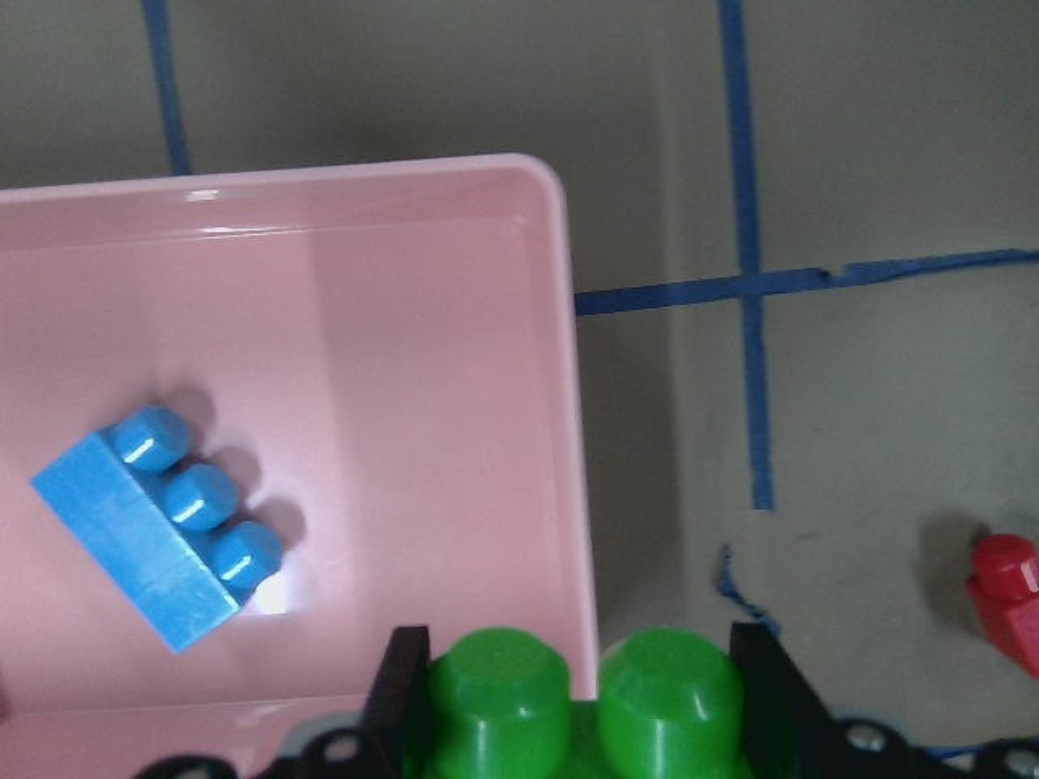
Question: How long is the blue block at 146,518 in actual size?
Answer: Around 9.4 centimetres long.

